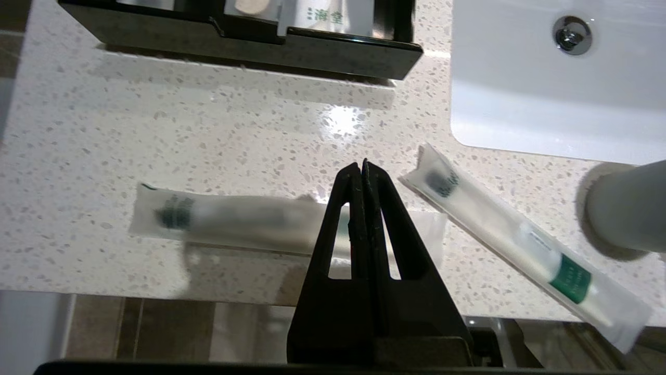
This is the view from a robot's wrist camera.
distance camera to the surface at (579, 178) (centimeters):
27.2
the long packet at (234, 221) ↔ the surface at (579, 178) distance (centimeters):
27.1
lens-to-long packet at (234, 221) distance (centimeters):
23.0
d(the surface at (154, 40), the surface at (250, 57)) (centimeters):
6.2
the surface at (250, 57) distance from viewpoint (centimeters):
23.7
